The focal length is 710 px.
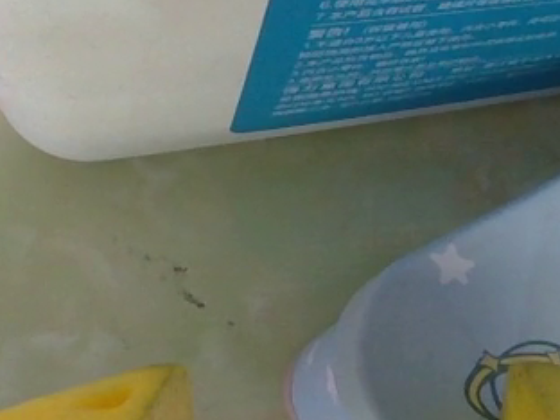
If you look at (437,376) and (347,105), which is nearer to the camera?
(437,376)

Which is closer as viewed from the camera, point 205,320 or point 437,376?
point 437,376

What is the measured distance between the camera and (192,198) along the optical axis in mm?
174

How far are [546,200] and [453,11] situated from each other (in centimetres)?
3.8

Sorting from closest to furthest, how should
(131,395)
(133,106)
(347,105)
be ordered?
(131,395)
(133,106)
(347,105)

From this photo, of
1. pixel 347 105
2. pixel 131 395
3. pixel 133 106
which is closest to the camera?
pixel 131 395

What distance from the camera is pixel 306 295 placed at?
0.17m

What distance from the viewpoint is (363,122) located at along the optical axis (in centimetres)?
17.4

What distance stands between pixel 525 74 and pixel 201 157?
8.2cm

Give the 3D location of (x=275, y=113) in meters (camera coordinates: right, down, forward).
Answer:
(-0.001, -0.021, 0.153)

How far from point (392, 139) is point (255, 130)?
4.4 cm

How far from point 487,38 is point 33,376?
11.8cm

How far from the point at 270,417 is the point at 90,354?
42mm

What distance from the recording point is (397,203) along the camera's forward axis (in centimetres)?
18.2

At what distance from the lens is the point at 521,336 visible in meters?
0.10

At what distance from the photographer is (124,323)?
163mm

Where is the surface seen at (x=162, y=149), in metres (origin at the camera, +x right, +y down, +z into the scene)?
(-0.027, -0.014, 0.163)

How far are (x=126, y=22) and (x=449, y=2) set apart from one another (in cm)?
5.4

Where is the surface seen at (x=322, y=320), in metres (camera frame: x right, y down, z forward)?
(0.010, 0.026, 0.170)

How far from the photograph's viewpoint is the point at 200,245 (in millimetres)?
171

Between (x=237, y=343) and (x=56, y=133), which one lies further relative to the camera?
(x=237, y=343)

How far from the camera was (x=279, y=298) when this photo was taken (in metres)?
0.17

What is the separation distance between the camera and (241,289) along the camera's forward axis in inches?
6.68
